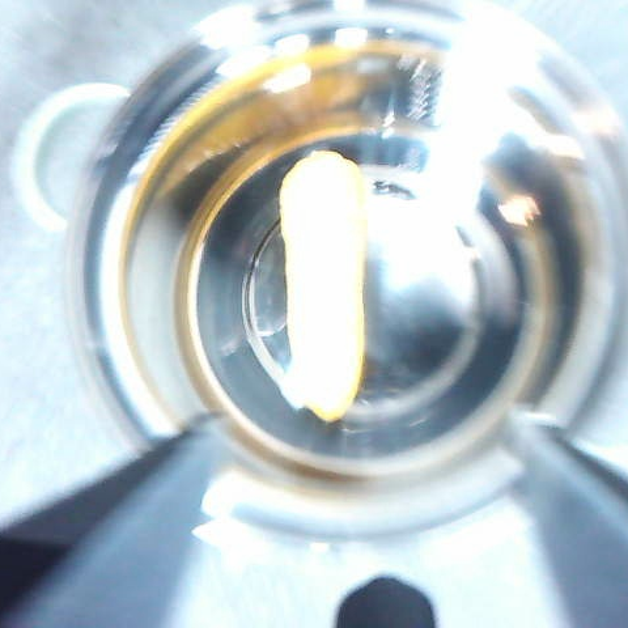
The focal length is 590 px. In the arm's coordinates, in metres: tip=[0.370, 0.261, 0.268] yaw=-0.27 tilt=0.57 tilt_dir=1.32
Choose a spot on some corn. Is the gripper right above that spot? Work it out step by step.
Corn: pixel (323, 281)
Where the gripper would land: (380, 439)
Error right in the picture ≈ -0.030 m
Error up in the picture ≈ 0.079 m
Picture right, in the arm's axes = (cos(yaw), sin(yaw)) = (cos(-0.27), sin(-0.27)) = (0.964, -0.267)
Picture up, in the arm's axes = (-sin(yaw), cos(yaw)) = (0.267, 0.964)
Move = error right * picture right + error up * picture up = -0.030 * (0.964, -0.267) + 0.079 * (0.267, 0.964) = (-0.008, 0.084) m
New position = tip + move = (0.370, 0.261) + (-0.008, 0.084) = (0.362, 0.345) m
Length of the move = sqrt((-0.008)^2 + 0.084^2) = 0.084 m
Lined up (within 0.02 m)? 0.084 >= 0.02, so no
